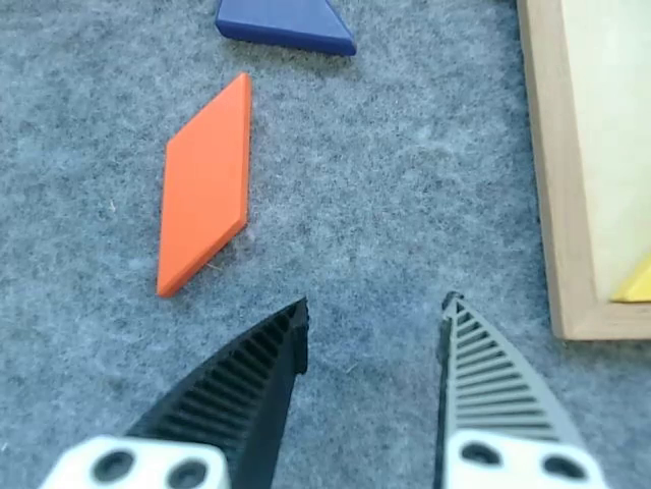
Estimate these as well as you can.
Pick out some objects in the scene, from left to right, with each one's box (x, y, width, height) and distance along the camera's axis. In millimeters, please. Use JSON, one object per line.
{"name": "orange parallelogram block", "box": [157, 73, 95, 224], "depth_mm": 140}
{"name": "blue block", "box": [216, 0, 140, 56], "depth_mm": 143}
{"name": "wooden tray", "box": [518, 0, 133, 340], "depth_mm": 137}
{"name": "yellow block", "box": [611, 256, 40, 47], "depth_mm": 120}

